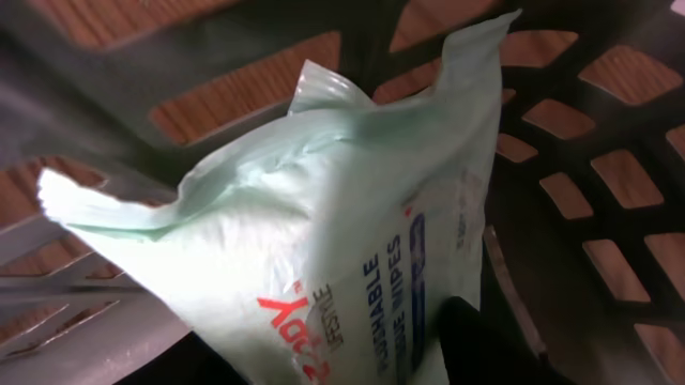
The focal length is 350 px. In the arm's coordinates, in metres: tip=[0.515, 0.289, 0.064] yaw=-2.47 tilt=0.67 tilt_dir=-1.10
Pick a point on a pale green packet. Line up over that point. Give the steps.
Pale green packet: pixel (313, 242)
Going straight down, the gripper lands at: (341, 315)
Error right in the picture ≈ -0.011 m
Error up in the picture ≈ 0.017 m
Picture right, in the arm's axes = (cos(yaw), sin(yaw)) = (cos(-2.47), sin(-2.47)) = (-0.783, -0.622)
Picture up, in the arm's axes = (-sin(yaw), cos(yaw)) = (0.622, -0.783)
Move = error right × picture right + error up × picture up = -0.011 × (-0.783, -0.622) + 0.017 × (0.622, -0.783) = (0.019, -0.006) m
Target = tip + move = (0.515, 0.289) + (0.019, -0.006) = (0.534, 0.283) m
Distance to move = √(0.019² + (-0.006)²) = 0.01992 m
Already lined up (within 0.02 m)? 0.01992 < 0.02, so yes
